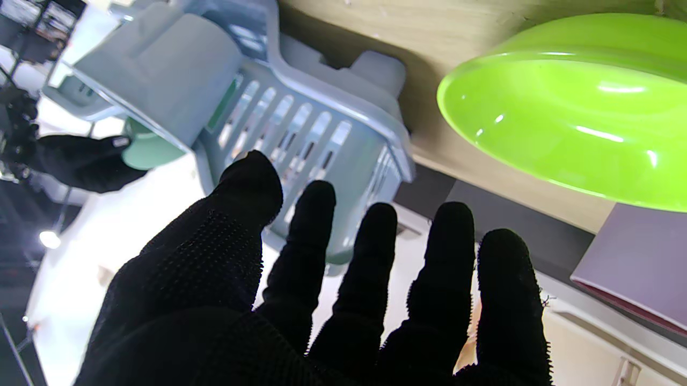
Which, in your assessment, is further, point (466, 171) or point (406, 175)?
point (466, 171)

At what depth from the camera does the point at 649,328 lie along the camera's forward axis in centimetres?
40.8

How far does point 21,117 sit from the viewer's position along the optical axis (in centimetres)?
32.6

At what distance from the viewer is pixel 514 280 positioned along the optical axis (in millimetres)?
106

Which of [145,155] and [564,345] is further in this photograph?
[564,345]

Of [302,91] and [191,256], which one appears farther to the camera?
[302,91]

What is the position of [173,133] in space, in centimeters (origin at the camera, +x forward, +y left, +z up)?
(23.7, 13.0, 5.2)

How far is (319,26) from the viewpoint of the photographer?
27.2cm

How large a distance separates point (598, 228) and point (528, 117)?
13.54 inches

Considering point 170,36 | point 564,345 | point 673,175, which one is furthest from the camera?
point 564,345

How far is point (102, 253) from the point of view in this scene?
1.01 metres

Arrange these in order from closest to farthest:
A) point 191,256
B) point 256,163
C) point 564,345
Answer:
point 191,256 → point 256,163 → point 564,345

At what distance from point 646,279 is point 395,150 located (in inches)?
7.70

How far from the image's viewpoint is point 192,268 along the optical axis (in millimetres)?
61

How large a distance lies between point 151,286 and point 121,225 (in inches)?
45.62

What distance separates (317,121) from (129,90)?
14.7 centimetres

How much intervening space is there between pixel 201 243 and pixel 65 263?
4.534 feet

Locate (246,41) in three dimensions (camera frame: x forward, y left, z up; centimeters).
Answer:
(35.1, 10.5, 18.9)

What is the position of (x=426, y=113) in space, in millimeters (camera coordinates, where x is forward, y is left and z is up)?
(340, -108, 99)

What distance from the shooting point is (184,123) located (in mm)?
245

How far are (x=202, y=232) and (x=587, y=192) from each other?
23.6 centimetres

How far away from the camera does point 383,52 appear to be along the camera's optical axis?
0.852 ft

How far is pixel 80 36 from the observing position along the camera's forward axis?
2.13 m
